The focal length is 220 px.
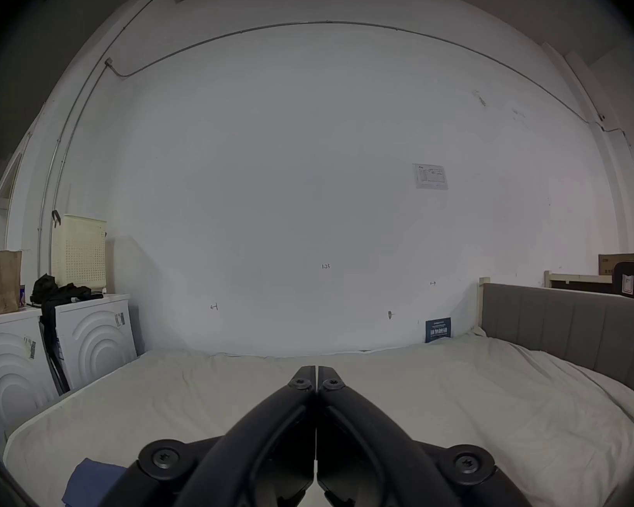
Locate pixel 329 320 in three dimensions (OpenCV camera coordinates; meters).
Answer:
(0.066, 0.352, 1.117)

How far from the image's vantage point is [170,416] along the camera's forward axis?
17.75 inches

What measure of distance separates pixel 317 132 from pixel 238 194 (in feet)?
1.914

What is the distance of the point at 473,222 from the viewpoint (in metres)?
1.153

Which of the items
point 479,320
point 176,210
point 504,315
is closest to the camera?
point 504,315

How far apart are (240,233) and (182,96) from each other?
128.1 cm

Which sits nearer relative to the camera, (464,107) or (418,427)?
(418,427)

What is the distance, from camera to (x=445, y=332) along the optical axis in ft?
3.628

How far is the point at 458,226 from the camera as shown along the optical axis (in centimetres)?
115.3

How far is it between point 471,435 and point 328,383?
597 millimetres

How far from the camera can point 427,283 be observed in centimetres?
113.1

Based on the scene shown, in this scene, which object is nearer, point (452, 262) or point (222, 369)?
point (222, 369)

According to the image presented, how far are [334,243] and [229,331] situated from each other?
2.463 ft

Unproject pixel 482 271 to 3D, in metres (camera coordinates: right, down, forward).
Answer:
(1.037, 0.095, 1.130)

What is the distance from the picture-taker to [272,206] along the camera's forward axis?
116.7 centimetres

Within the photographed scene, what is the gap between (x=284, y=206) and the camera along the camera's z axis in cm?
116.6

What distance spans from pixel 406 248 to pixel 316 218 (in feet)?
1.694

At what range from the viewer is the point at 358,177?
117.4 cm

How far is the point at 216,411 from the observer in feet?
1.713

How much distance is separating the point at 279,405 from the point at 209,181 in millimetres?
1367

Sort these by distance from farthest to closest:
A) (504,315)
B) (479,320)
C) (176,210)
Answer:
(176,210) → (479,320) → (504,315)

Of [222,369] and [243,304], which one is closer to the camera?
[222,369]

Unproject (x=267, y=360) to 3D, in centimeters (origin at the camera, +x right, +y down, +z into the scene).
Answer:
(-24.3, 51.4, 96.4)
